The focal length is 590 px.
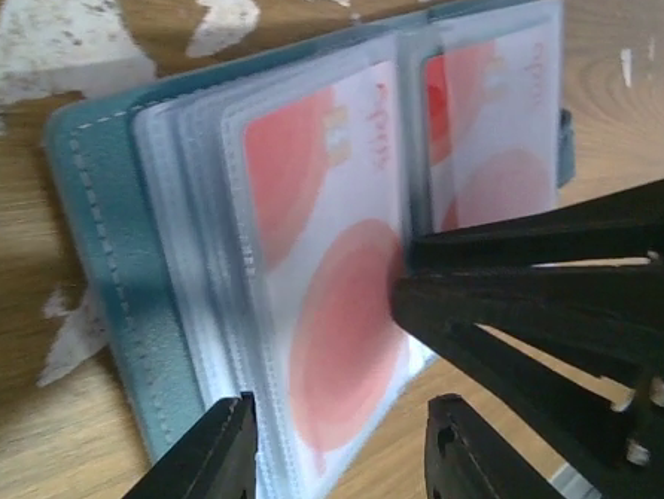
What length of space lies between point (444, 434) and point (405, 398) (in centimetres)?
10.0

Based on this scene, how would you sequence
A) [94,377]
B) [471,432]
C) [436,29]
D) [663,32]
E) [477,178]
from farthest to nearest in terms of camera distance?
[663,32], [477,178], [436,29], [94,377], [471,432]

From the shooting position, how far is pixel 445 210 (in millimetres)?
159

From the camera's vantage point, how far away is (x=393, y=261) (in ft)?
0.48

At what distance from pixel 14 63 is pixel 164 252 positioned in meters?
0.04

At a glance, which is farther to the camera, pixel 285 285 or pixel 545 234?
pixel 545 234

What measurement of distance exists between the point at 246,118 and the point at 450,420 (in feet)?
0.19

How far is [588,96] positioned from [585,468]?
162 millimetres

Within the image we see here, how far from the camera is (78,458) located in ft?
0.35

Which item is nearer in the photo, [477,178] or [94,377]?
[94,377]

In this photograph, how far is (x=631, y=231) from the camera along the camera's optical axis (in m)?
0.13

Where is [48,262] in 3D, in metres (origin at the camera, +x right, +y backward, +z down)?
(-0.046, -0.095, 0.002)

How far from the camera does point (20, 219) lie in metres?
0.09

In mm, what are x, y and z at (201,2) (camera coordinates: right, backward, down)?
(-24, -104, -45)

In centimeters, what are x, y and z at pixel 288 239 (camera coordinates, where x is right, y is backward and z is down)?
(-0.8, -11.1, -0.2)

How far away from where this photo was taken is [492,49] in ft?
0.50

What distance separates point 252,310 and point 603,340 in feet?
0.22

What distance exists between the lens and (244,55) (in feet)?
0.37

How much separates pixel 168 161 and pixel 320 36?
51mm

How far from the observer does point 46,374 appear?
100mm

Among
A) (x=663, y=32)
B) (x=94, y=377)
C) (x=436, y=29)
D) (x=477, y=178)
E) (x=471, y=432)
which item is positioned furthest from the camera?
(x=663, y=32)

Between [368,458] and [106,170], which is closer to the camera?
[106,170]

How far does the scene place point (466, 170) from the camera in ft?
0.52
